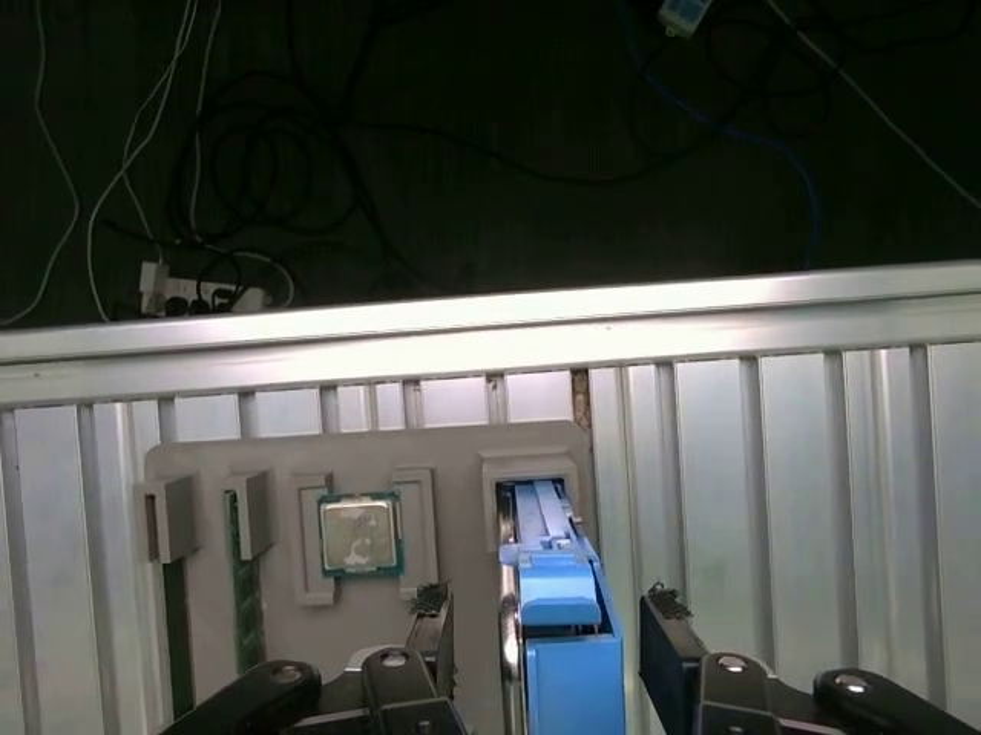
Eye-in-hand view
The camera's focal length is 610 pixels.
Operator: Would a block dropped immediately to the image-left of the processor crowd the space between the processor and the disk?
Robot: No
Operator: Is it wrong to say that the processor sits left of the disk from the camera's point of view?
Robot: No
